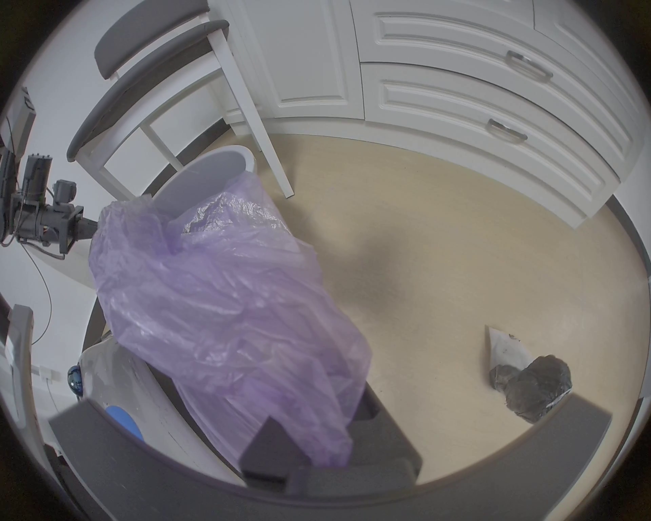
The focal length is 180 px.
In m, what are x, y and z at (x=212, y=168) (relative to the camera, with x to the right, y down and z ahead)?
(-0.175, -0.144, 0.225)

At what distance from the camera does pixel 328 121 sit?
532 mm

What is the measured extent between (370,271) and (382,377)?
19.4 cm

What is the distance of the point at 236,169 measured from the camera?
21.4 centimetres

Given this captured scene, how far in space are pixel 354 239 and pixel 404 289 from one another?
148 millimetres

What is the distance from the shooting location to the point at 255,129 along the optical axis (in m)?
0.294

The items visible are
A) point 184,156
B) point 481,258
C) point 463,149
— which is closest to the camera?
point 481,258

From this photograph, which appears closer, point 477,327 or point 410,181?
point 477,327

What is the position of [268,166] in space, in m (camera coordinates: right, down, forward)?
(-0.207, -0.343, 0.573)

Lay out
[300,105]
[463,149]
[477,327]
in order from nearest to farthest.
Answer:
1. [477,327]
2. [463,149]
3. [300,105]

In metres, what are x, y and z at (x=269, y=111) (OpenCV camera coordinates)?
(-0.232, -0.621, 0.576)

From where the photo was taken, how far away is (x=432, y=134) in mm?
387

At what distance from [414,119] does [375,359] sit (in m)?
0.594

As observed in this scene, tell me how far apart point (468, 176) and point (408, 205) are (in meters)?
0.248

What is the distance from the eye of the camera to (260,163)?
1.918 ft

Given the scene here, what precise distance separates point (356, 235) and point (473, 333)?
1.003ft

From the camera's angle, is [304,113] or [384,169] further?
[304,113]

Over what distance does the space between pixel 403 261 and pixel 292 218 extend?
28.6cm

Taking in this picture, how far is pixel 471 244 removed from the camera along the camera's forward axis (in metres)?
0.315

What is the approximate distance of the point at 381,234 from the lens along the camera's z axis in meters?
0.370

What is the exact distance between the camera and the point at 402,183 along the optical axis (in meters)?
0.422

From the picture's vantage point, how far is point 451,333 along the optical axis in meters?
0.257

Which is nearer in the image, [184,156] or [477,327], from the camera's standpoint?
[477,327]
